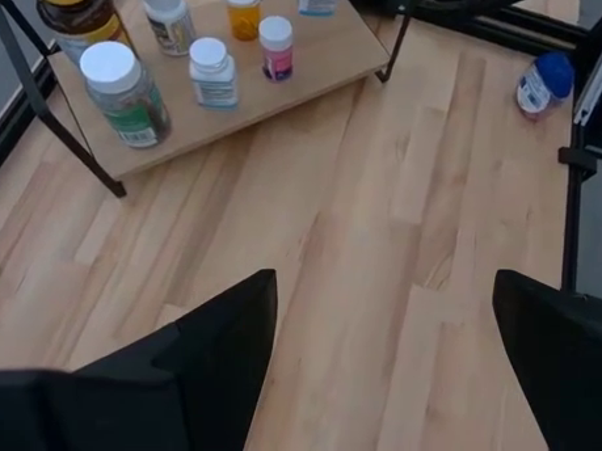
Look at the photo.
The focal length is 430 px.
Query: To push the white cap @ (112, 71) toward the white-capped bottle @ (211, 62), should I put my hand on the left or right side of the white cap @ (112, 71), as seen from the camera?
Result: left
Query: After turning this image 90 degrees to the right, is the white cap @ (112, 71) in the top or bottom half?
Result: top
